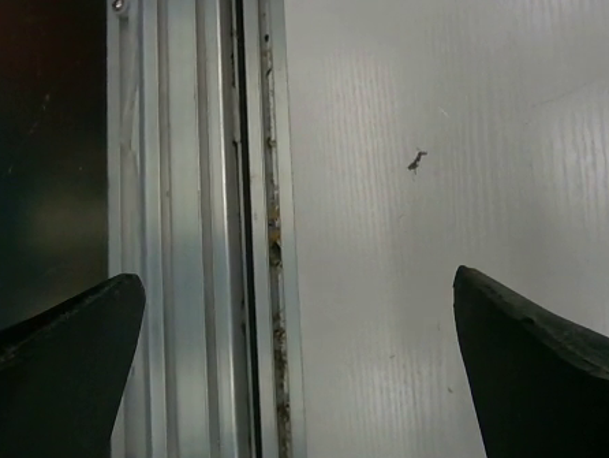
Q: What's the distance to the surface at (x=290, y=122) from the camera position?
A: ~30.7 centimetres
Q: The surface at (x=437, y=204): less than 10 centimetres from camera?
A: no
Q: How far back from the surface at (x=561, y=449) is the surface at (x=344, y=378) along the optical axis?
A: ~19.7 centimetres
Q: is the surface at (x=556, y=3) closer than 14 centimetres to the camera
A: no
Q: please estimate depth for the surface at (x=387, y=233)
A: ~27.9 centimetres
